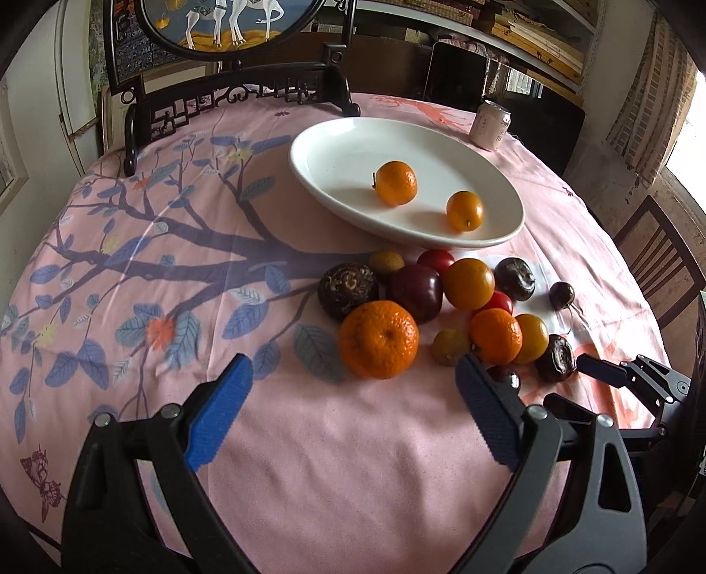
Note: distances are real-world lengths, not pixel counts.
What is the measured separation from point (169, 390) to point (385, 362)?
0.133 meters

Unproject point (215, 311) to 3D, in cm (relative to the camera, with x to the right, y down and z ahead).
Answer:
(-9.4, 2.1, 16.8)

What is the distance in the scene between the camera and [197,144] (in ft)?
0.990

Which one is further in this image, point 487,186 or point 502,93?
point 502,93

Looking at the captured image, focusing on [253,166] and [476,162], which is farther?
[476,162]

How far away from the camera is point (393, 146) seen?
333mm

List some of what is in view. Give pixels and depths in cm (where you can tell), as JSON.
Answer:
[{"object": "big mandarin", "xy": [379, 338], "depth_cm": 13.9}, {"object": "smooth orange fruit", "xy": [463, 211], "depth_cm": 21.7}, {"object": "round painted panel", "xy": [232, 22]}, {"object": "chair", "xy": [662, 269]}, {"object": "white plate", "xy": [335, 146], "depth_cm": 29.7}]

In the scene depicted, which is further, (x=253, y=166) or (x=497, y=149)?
(x=497, y=149)

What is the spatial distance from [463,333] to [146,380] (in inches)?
8.19

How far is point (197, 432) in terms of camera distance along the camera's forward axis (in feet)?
0.201

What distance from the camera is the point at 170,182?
252mm

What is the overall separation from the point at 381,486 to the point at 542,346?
0.143 meters

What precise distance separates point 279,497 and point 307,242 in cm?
18.2

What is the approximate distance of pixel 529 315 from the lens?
16.8 cm

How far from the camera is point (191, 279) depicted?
181 millimetres

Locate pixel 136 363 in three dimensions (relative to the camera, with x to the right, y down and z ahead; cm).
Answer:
(-14.6, 5.6, 13.3)

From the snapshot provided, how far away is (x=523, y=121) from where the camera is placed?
147.2cm

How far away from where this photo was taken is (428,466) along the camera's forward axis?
12.6 cm
